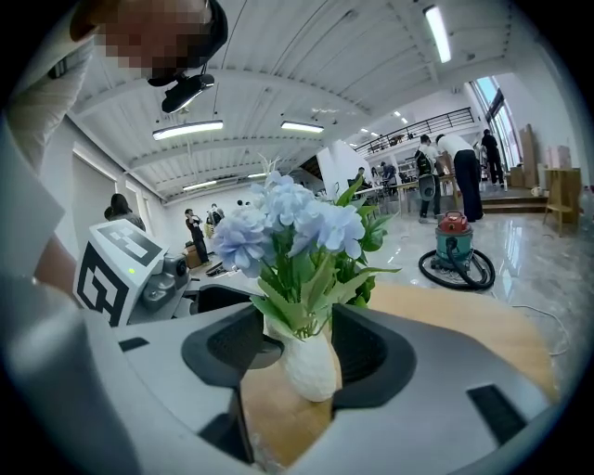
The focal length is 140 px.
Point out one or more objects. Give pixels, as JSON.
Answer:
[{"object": "vase", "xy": [310, 371]}]

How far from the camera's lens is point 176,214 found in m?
4.298

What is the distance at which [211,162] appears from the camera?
11.945 ft

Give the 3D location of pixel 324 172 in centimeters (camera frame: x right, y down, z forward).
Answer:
(110.1, -244.4, 504.3)

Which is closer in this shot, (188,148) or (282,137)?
(188,148)

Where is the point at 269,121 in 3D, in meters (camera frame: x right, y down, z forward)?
(-0.589, -2.617, 2.648)

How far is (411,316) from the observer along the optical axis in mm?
262

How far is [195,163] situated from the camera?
328.1 cm

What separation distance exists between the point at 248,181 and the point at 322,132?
358.2cm

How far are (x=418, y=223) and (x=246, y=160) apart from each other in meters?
5.110

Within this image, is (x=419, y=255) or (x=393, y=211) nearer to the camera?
(x=419, y=255)

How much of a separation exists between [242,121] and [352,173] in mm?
4120

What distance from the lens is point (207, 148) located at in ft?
8.751

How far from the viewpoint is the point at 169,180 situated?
135.50 inches

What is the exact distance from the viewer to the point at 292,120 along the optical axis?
2.832 meters

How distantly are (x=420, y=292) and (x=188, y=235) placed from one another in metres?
6.164

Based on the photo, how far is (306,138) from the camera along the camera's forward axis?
4.009 m

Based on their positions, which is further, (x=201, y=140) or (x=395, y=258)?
(x=201, y=140)
